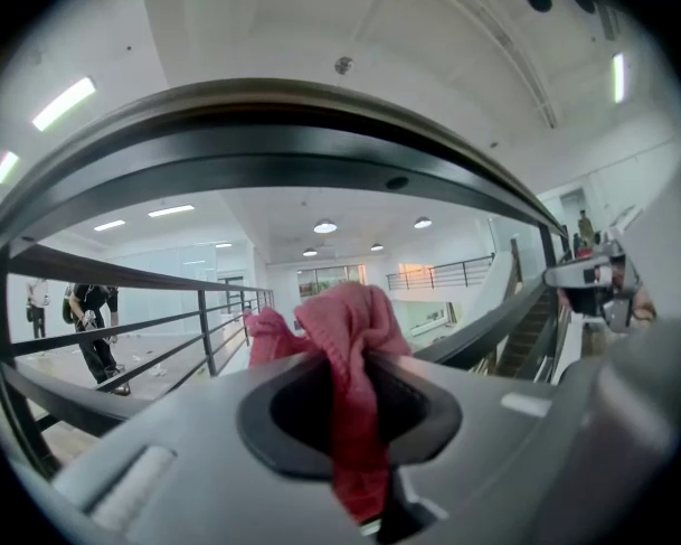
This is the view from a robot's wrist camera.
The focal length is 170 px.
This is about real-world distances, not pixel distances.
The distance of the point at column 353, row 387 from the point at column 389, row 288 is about 26.3 ft.
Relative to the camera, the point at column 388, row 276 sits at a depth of 25.5 ft.
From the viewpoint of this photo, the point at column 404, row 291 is 22.6 ft away.
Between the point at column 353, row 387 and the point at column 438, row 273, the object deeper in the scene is the point at column 438, row 273.
